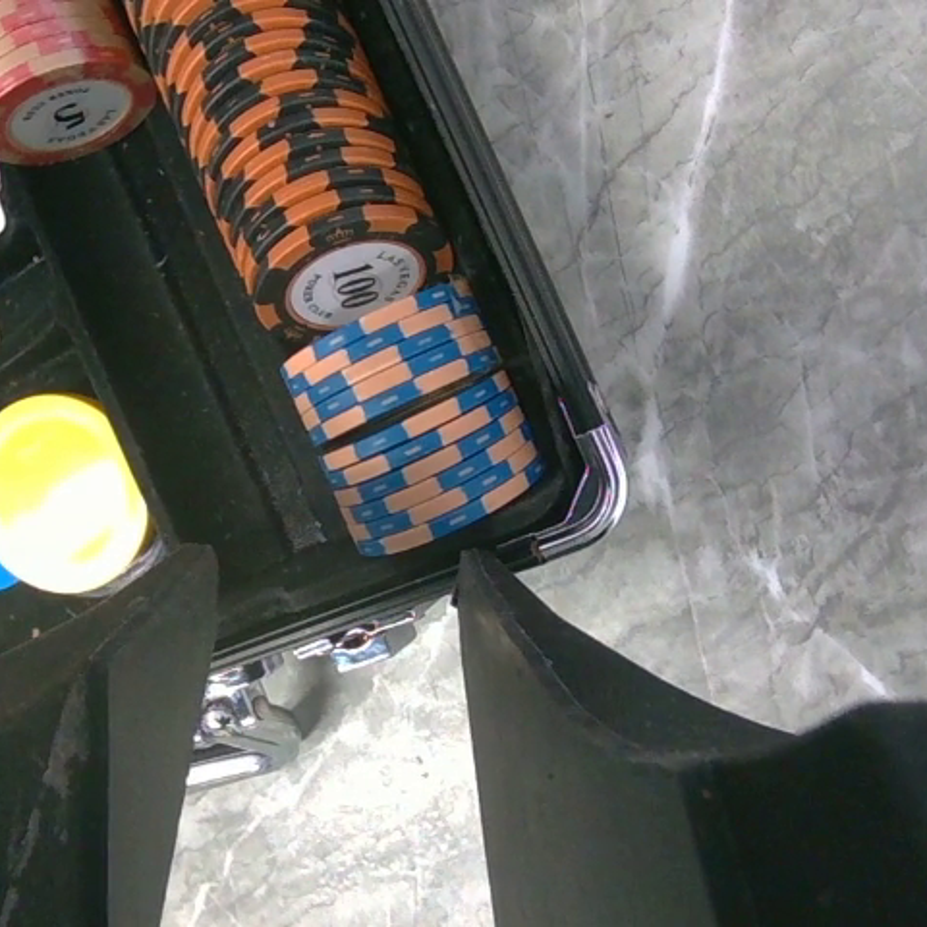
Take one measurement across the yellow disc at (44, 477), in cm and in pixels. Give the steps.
Actual span ≈ 4.9 cm
Endpoints: (13, 403), (92, 588)
Span in the image = √((92 - 13)² + (588 - 403)²) = 201 px
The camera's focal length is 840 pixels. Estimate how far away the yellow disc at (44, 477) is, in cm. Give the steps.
Distance = focal length · actual span / span in the image = 840 · 4.9 / 201 = 20.5 cm
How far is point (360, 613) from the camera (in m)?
0.16
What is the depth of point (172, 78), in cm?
15.7
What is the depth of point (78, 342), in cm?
19.2
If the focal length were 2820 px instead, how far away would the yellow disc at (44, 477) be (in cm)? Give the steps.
Distance = focal length · actual span / span in the image = 2820 · 4.9 / 201 = 68.7 cm
